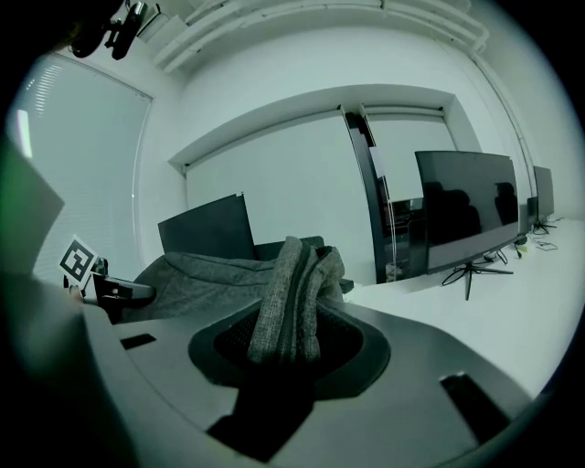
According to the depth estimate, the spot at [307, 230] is seventy-four centimetres from the camera.
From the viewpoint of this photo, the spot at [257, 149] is seventy-eight centimetres away.
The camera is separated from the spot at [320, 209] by seventy-two centimetres.
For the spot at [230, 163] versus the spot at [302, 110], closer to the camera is the spot at [302, 110].
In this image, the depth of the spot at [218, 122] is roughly sixty-seven centimetres.
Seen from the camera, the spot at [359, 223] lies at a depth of sixty-seven centimetres.
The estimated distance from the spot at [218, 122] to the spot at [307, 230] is eighty-seven centimetres.
